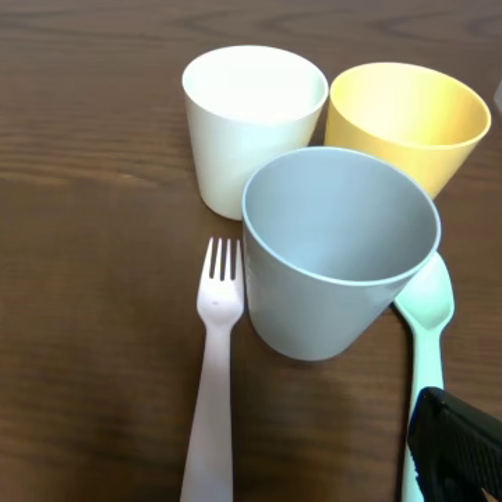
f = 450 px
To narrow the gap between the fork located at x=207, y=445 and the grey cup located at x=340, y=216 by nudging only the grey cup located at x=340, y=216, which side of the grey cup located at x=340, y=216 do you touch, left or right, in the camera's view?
right

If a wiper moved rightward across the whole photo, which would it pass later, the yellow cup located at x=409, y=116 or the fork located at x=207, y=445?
the yellow cup

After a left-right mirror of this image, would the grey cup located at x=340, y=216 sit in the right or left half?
left

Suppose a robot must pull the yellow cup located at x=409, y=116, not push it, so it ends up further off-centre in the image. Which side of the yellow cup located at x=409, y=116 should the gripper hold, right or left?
right

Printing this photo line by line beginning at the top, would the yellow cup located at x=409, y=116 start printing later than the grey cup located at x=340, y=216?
no

